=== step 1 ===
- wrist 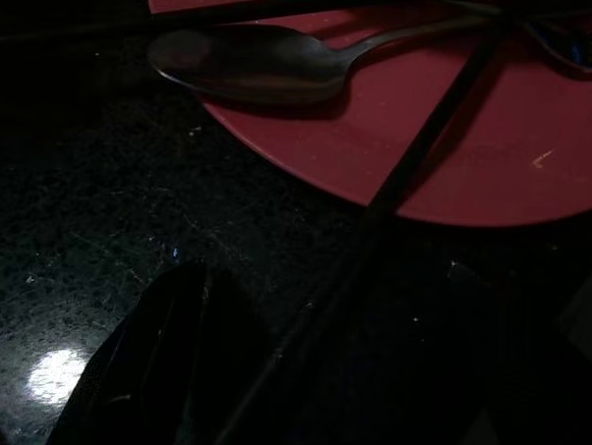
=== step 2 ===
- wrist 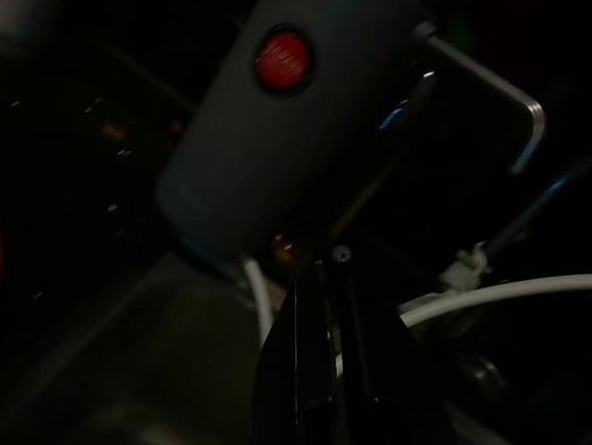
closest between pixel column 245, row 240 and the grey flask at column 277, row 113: The grey flask at column 277, row 113
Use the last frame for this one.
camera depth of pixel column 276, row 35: 30.1 cm
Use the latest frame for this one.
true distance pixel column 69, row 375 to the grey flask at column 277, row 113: 22.6 cm
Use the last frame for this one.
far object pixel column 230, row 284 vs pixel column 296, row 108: Pixel column 230, row 284
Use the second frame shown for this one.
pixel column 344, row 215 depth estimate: 40.4 cm
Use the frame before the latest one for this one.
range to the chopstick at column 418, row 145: 12.1 cm
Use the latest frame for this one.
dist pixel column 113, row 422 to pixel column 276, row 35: 35.8 cm
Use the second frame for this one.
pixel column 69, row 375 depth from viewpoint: 26.7 cm
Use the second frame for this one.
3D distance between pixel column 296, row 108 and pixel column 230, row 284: 16.5 cm
